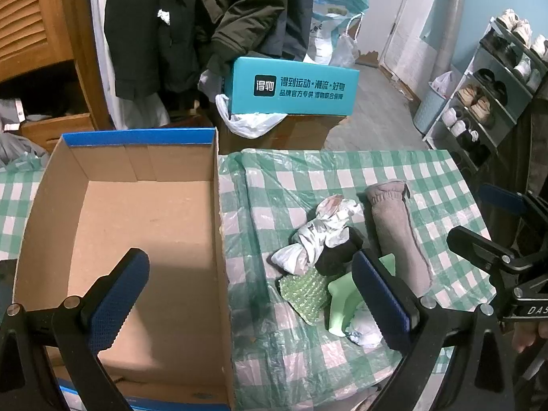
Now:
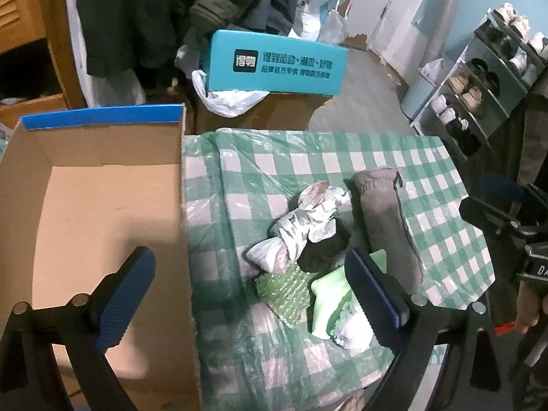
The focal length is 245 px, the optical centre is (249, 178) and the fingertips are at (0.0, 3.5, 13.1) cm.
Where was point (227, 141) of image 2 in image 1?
[251, 160]
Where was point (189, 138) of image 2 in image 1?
[218, 158]
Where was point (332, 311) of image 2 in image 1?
[347, 310]
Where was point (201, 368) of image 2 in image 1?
[228, 362]
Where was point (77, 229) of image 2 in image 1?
[114, 239]
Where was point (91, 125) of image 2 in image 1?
[130, 145]
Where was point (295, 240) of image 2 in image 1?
[314, 245]
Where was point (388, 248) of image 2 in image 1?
[397, 254]
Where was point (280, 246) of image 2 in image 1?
[301, 250]
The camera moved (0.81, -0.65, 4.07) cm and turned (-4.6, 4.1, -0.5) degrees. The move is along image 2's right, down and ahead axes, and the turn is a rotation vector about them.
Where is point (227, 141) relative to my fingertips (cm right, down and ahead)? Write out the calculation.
In image 1: (251, 160)
Lens distortion: small
Corrected for the turn = (251, 160) rotated by (4.6, -4.1, 0.5) degrees = (234, 140)
Parallax in x = 234 - 227 = 7 px, too small to triangulate
Depth by eye ≈ 34.9 cm
Right of the camera = (x - centre x) · depth / focal length = (227 - 249) · 34.9 / 245 = -3.1 cm
Down from the camera = (y - centre y) · depth / focal length = (141 - 178) · 34.9 / 245 = -5.3 cm
Offset = (right, down, depth) - fingertips = (-3.1, -5.3, 34.9) - (0.0, 3.5, 13.1) = (-3.1, -8.8, 21.8) cm
Between the fingers? no
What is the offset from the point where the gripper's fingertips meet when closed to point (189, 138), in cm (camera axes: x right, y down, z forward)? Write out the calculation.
In image 1: (218, 158)
Lens distortion: too large to triangulate
Depth by eye ≈ 34.7 cm
Right of the camera ≈ -8.7 cm
Down from the camera ≈ -5.9 cm
Offset = (right, down, depth) - fingertips = (-8.7, -5.9, 34.7) - (0.0, 3.5, 13.1) = (-8.7, -9.4, 21.6) cm
Between the fingers? no
